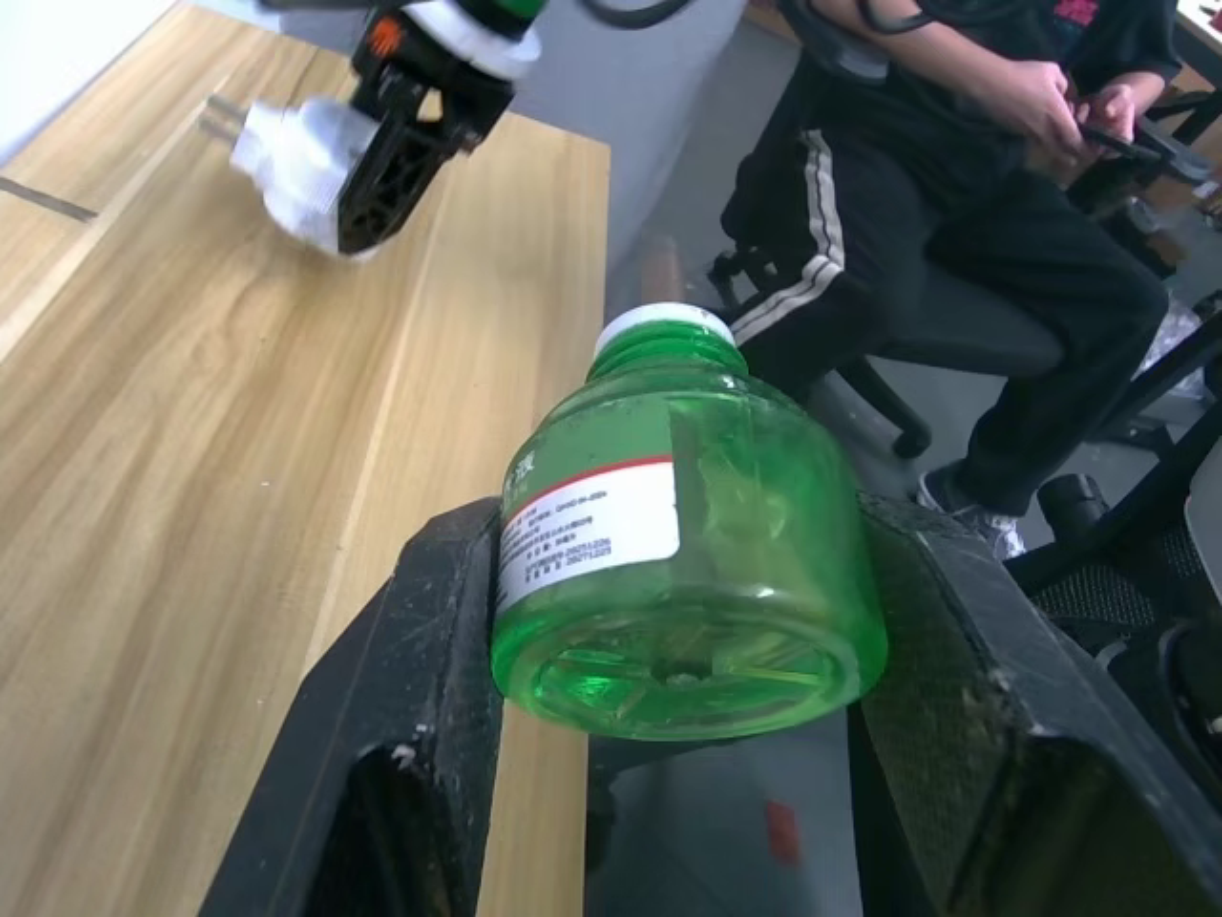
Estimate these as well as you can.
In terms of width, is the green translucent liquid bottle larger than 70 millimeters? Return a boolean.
false
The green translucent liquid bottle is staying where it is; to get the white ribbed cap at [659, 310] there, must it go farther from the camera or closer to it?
closer
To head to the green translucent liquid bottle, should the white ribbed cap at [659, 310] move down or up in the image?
down
